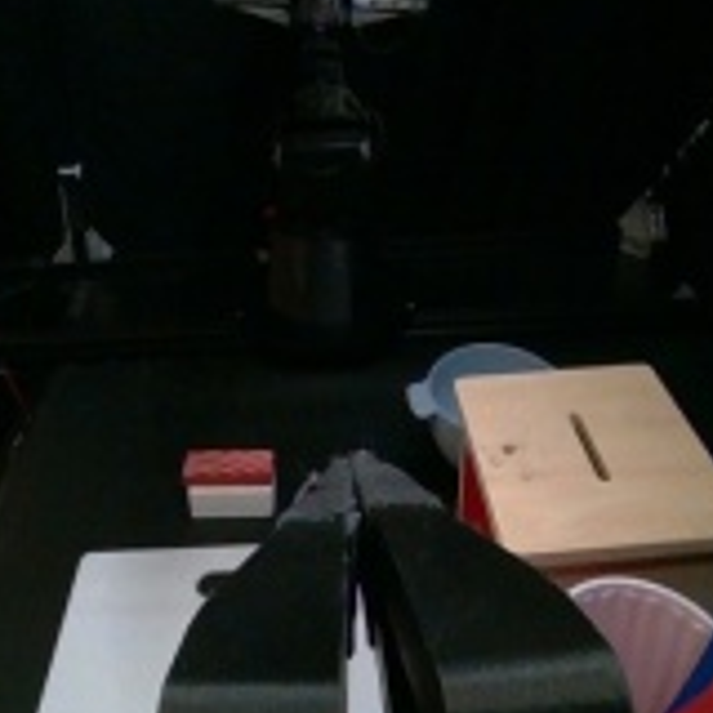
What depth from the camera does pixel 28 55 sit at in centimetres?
84.9

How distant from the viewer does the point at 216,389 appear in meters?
0.704

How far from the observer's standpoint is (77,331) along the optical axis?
29.87 inches

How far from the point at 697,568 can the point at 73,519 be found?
1.512 ft

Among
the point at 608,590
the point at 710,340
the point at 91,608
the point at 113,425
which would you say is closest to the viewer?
the point at 608,590

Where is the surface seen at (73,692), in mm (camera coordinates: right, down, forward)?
(-188, 167, 442)

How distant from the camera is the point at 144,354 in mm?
749

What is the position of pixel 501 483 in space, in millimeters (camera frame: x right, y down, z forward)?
(91, 60, 442)

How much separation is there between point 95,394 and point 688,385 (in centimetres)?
60.7

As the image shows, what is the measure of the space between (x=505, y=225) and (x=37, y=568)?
68.2 centimetres

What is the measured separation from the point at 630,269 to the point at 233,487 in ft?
1.948

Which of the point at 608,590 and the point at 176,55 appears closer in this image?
the point at 608,590

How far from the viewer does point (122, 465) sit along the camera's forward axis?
61.5cm

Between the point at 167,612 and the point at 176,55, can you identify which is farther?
the point at 176,55

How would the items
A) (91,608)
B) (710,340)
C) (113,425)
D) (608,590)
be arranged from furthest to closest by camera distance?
(710,340), (113,425), (91,608), (608,590)

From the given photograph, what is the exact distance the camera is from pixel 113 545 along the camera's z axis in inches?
21.36

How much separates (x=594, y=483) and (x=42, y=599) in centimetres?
39.5

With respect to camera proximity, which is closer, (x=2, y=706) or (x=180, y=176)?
(x=2, y=706)

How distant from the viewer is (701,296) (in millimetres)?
846

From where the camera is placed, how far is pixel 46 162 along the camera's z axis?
35.29 inches

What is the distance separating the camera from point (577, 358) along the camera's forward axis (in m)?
0.764

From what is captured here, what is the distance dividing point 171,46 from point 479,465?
609 millimetres

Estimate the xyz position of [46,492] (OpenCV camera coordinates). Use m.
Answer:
(-0.269, 0.088, 0.586)
